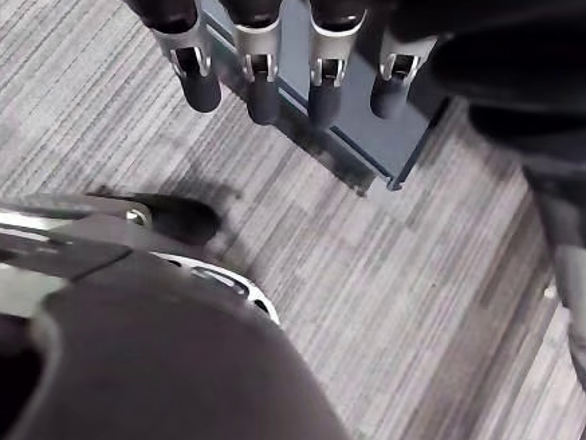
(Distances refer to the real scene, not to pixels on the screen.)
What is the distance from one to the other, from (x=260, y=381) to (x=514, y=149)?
9.5 centimetres

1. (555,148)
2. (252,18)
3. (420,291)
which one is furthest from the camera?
(420,291)

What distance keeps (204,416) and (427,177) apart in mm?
708

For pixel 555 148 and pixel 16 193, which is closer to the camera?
pixel 555 148

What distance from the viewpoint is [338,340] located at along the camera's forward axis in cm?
68.8

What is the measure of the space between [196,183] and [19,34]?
0.28 meters

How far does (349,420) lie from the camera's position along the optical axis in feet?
2.29

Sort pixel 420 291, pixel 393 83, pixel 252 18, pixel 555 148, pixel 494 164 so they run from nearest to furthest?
pixel 555 148 → pixel 252 18 → pixel 393 83 → pixel 420 291 → pixel 494 164

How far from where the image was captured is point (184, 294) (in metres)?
0.16

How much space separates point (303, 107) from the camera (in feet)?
1.63

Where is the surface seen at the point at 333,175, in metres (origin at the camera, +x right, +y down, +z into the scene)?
(0.068, -0.075, 0.678)

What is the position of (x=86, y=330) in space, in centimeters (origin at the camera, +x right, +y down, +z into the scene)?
(-6.0, 3.2, 12.4)

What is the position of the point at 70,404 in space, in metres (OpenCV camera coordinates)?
(-0.051, 0.043, 0.098)

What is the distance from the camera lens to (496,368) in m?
0.81

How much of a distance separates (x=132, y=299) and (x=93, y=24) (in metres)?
0.54

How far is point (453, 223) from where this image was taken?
2.526ft

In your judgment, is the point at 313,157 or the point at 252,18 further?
the point at 313,157

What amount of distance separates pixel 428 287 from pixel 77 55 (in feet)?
2.18

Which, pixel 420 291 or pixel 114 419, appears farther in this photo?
pixel 420 291

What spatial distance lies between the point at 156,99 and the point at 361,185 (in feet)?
1.14

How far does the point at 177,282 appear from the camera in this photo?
6.90 inches

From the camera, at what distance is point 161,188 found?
58.6 centimetres

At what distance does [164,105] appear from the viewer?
584 millimetres
